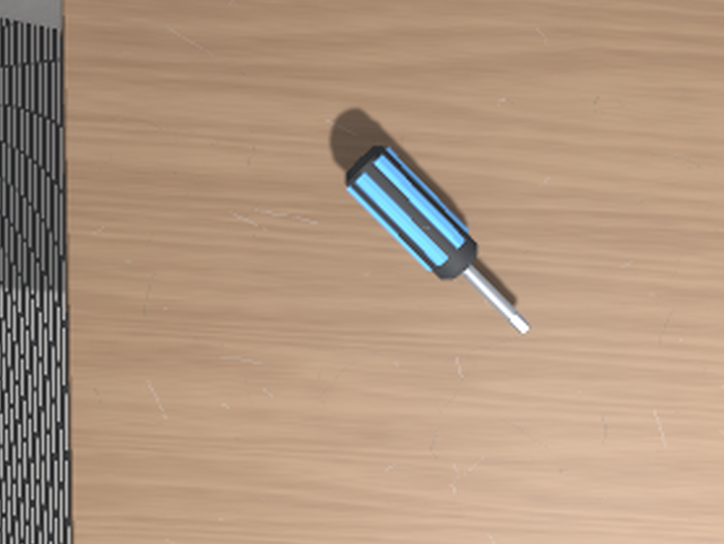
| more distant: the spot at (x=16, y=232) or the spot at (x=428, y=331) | spot at (x=16, y=232) |
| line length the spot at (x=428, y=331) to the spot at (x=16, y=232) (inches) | 36 |
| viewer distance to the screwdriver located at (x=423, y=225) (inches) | 14 |
